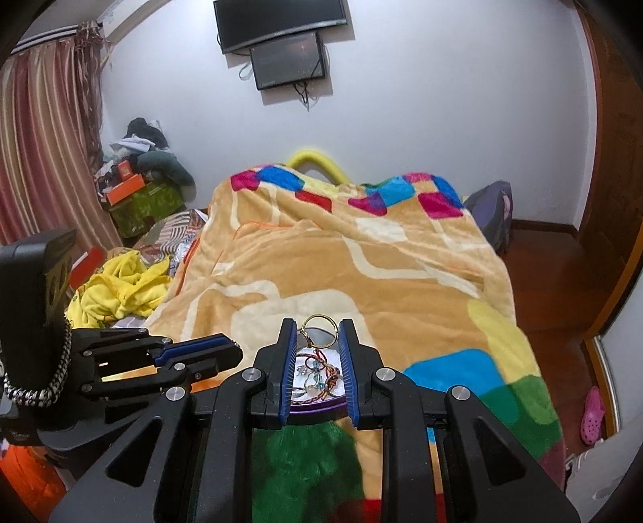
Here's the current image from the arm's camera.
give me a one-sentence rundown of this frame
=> A black gripper holds a ring between its jaws above a small container of jewelry, with a bed under a colorful blanket, striped curtains, piled clothes and a wall-mounted screen behind.
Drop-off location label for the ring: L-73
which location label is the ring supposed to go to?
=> The ring goes to L-73.
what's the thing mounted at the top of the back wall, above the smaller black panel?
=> It's a dark flat screen that looks like a TV.
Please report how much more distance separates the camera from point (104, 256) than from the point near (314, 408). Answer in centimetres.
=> 110.5
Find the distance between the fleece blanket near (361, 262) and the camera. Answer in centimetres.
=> 35.4
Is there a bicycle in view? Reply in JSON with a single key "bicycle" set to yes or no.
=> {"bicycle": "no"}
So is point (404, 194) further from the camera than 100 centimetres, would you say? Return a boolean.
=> false
